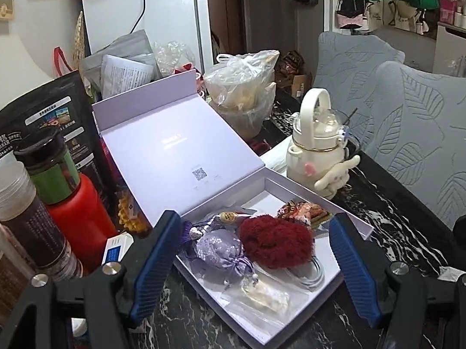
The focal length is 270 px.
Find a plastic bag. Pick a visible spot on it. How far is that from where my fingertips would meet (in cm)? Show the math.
Where the fingertips would meet: at (252, 214), depth ≈ 13.1 cm
Plastic bag: at (238, 82), depth ≈ 54.5 cm
Forward = object depth - fingertip depth = 54.5 - 13.1 = 41.4 cm
Right of the fingertips ≈ -3.0 cm
Down from the fingertips ≈ -16.7 cm
Distance = √(forward² + right² + down²) = √(41.4² + (-3.0)² + (-16.7)²) = 44.7 cm
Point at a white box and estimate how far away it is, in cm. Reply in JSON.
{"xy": [175, 154], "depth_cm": 43.8}
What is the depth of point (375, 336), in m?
0.24
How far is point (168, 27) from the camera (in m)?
0.94
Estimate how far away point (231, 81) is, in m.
0.55
